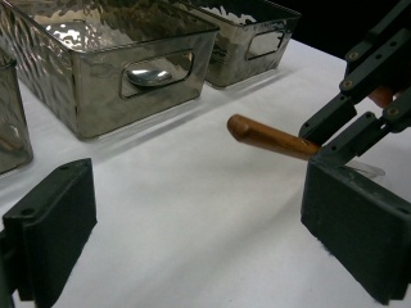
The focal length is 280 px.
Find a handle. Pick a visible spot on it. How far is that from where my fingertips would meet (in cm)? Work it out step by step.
Where the fingertips would meet: pixel (200, 172), depth ≈ 11.4 cm
Handle: pixel (271, 136), depth ≈ 13.7 cm
Ahead = object depth − fingertip depth = 13.7 − 11.4 = 2.3 cm
Right of the fingertips ≈ 3.7 cm
Down from the fingertips ≈ -1.6 cm
Distance = √(ahead² + right² + down²) = √(2.3² + 3.7² + (-1.6)²) = 4.6 cm
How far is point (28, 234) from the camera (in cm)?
6.3
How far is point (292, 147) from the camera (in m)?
0.160
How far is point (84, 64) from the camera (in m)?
0.186
